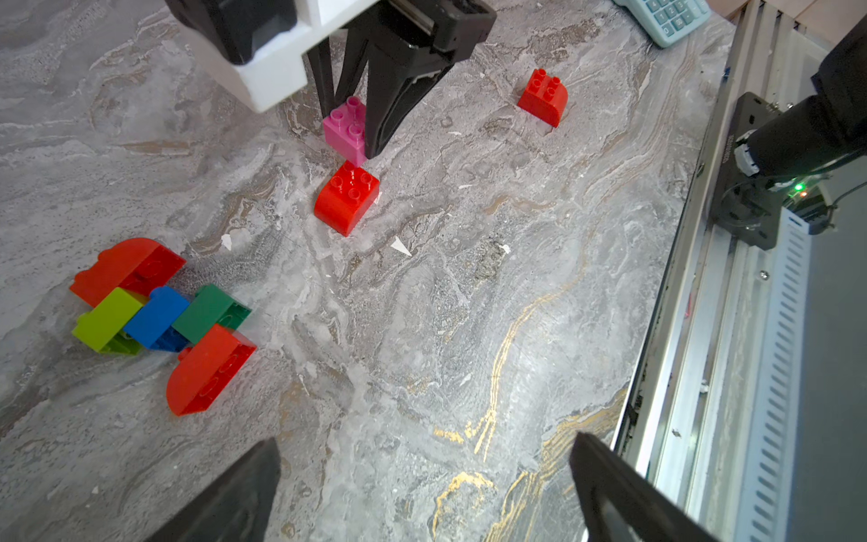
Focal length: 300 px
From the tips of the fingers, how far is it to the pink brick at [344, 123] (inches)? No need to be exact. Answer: The gap is 8 inches.
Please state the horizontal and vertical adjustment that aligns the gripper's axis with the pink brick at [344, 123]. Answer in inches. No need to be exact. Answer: Go 2 inches to the left and 3 inches up.
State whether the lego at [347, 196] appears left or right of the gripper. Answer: Easy: left.
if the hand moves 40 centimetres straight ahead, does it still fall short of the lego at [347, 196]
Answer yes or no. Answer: No.
